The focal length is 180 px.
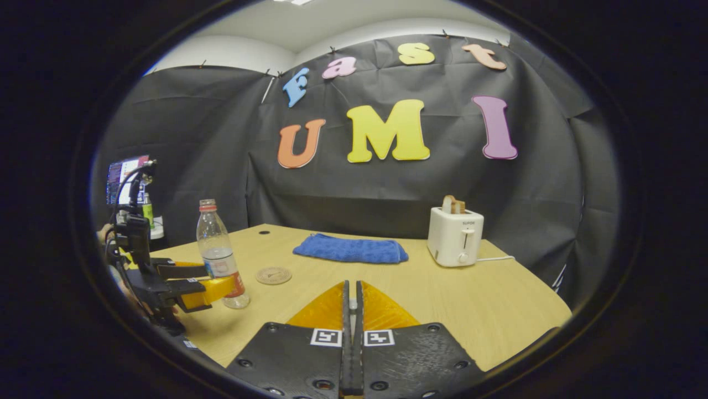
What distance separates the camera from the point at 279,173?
901mm

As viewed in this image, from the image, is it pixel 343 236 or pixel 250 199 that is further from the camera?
pixel 250 199

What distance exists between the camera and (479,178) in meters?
0.52

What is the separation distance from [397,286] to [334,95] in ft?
3.28

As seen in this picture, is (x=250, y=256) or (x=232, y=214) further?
(x=232, y=214)

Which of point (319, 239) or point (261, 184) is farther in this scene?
point (261, 184)

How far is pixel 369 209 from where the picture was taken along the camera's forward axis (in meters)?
0.71

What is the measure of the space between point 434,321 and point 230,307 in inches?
14.40

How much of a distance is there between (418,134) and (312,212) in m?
0.60

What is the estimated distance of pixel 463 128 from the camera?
51.1 cm

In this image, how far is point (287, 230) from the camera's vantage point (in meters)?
0.78

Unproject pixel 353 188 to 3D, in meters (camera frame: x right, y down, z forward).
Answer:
(-0.011, -0.072, 0.732)

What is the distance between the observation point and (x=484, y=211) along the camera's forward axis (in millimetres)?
537

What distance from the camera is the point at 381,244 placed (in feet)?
1.92

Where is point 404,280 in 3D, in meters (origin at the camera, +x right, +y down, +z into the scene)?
(0.115, 0.206, 0.372)

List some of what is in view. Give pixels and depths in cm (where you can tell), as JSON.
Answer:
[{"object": "table", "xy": [498, 299]}, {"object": "screen", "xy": [120, 175]}, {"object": "white toaster", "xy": [454, 235], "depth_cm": 39.4}, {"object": "folded blue cloth", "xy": [351, 249], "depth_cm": 54.7}, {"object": "bottle", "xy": [222, 255], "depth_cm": 21.1}, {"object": "round coaster", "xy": [273, 275], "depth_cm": 36.8}]

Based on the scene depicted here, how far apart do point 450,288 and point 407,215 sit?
38.3 cm

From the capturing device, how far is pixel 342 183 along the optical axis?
0.75 meters
